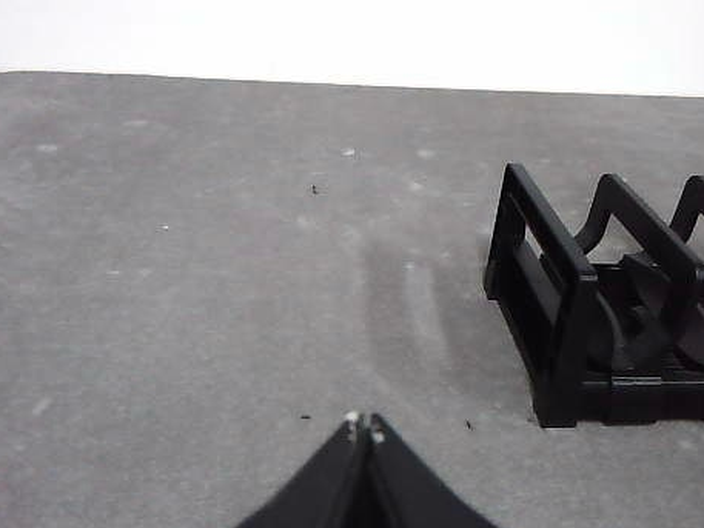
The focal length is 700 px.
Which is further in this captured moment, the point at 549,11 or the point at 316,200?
the point at 549,11

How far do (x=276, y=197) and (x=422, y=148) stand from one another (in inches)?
6.23

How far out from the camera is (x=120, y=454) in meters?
0.278

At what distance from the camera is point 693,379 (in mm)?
308

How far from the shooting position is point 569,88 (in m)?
0.763

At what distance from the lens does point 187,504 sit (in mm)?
259

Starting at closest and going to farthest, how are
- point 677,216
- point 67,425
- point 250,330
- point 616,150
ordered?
point 67,425 → point 250,330 → point 677,216 → point 616,150

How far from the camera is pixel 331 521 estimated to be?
0.089 meters

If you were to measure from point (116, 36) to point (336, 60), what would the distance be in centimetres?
22.1

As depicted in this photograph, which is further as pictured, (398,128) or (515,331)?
(398,128)

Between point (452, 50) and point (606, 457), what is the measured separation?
541 millimetres

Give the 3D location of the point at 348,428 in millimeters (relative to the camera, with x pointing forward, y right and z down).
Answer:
(123, -1, 29)

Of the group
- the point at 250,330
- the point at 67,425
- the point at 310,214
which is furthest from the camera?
the point at 310,214

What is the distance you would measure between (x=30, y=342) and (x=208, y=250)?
0.391 feet

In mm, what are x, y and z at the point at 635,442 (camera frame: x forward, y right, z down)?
(300, 123, 78)

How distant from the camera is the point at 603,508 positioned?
0.267 meters

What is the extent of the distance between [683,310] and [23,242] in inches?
14.15

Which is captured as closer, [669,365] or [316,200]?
[669,365]

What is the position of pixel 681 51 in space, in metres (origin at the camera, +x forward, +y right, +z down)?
(0.746, 0.347, -0.224)

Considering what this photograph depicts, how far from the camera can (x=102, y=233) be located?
1.433ft

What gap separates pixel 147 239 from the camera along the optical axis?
17.01 inches

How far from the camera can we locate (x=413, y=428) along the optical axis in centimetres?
30.1

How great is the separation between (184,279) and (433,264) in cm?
14.8
